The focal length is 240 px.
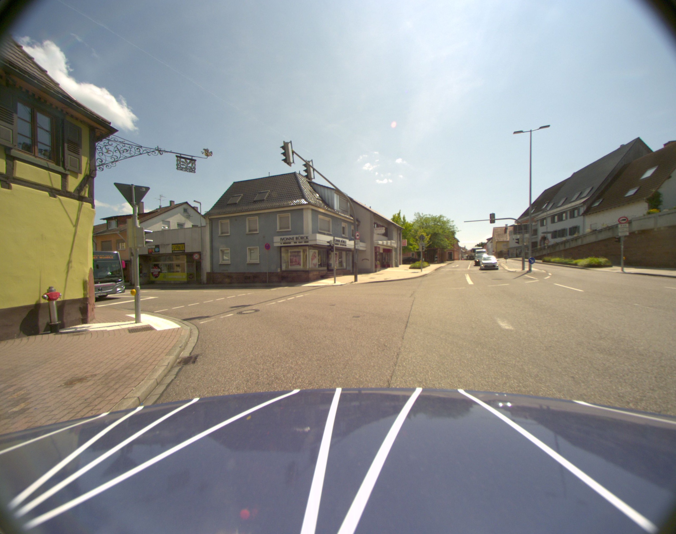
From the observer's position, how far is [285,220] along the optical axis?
2042cm

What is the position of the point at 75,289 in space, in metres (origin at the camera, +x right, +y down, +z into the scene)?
(-7.79, 0.57, 7.02)

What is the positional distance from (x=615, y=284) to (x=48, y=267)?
23.0m

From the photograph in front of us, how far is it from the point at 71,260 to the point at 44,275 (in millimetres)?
765

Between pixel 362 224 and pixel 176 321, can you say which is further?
pixel 362 224

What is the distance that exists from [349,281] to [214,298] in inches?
381

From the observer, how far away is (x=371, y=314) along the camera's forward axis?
7729mm

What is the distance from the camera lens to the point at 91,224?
25.1 ft

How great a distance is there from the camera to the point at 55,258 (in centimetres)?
653

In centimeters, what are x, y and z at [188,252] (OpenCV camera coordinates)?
(-1562, -176, 2453)

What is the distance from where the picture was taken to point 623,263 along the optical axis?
2401cm

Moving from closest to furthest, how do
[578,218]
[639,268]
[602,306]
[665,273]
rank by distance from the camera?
[602,306]
[665,273]
[639,268]
[578,218]

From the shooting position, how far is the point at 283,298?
12156 millimetres

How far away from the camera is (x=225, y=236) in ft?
74.3

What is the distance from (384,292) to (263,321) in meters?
7.04

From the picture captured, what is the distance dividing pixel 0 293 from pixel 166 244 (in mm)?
23090

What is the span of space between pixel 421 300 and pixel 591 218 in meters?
42.5

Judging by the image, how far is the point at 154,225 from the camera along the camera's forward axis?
98.9 ft

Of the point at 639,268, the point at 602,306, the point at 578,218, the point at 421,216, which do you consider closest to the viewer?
the point at 602,306

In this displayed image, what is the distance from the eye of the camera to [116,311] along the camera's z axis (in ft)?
35.0

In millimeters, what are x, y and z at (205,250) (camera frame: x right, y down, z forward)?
(-13169, -1829, 23393)

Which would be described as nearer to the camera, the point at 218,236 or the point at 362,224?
the point at 218,236

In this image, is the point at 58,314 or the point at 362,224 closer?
the point at 58,314
